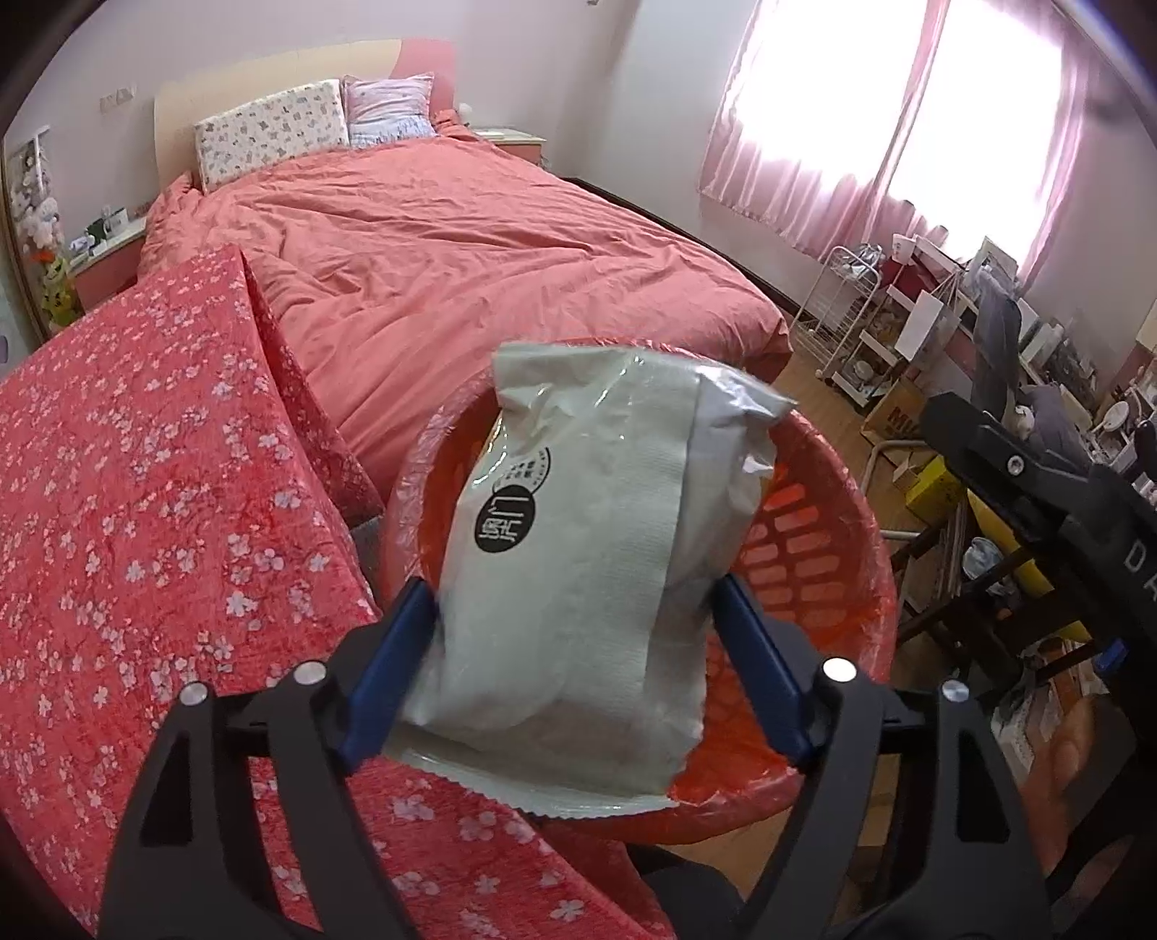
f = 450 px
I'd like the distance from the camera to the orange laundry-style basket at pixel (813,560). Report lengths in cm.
Close to 25.7 centimeters.
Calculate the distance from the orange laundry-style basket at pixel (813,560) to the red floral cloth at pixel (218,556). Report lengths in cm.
Around 32.1 centimeters.
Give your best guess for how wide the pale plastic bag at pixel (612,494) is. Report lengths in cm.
Just about 6.6 centimeters.
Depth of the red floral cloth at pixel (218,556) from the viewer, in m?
Close to 0.131 meters.
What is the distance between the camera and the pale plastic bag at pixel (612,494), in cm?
Depth: 9.6 centimeters.
